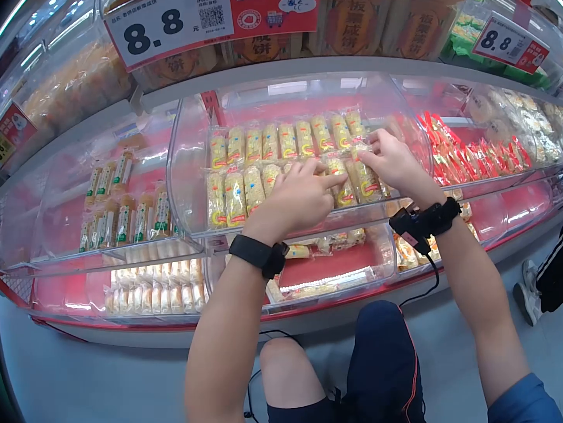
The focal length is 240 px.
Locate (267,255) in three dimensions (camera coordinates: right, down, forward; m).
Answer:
(-0.013, 0.039, 0.214)

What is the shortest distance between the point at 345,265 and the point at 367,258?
59 mm

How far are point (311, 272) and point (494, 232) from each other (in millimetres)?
556

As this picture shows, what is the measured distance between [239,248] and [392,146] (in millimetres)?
228

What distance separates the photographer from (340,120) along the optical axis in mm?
430

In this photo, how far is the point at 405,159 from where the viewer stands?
10.54 inches

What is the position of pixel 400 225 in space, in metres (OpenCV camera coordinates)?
(0.158, 0.019, 0.290)

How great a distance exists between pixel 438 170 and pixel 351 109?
0.228m

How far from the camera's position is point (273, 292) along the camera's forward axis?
18.29 inches

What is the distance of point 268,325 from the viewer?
1.949 ft

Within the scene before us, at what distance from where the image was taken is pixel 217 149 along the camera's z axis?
42.2 centimetres

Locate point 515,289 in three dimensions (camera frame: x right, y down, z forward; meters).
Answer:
(1.009, 0.361, 0.616)

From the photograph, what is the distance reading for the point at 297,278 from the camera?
525 mm

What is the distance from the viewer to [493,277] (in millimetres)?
197

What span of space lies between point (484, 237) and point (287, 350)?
0.595 m

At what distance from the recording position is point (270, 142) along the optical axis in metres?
0.416

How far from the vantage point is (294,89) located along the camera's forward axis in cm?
93.2
